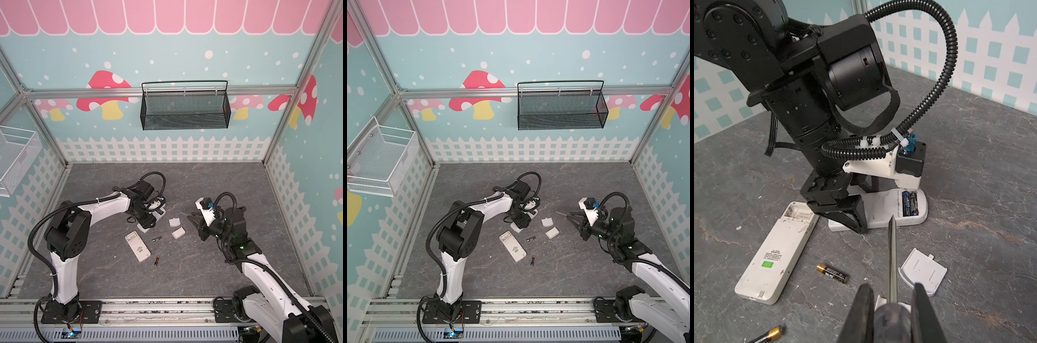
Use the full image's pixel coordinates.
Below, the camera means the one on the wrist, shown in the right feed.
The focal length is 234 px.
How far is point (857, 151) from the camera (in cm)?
22.7
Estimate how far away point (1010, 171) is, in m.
0.39
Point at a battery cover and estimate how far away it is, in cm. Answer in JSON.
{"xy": [923, 271], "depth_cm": 29.0}
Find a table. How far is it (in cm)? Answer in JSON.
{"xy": [704, 274], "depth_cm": 32.5}
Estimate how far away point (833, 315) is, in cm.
27.1
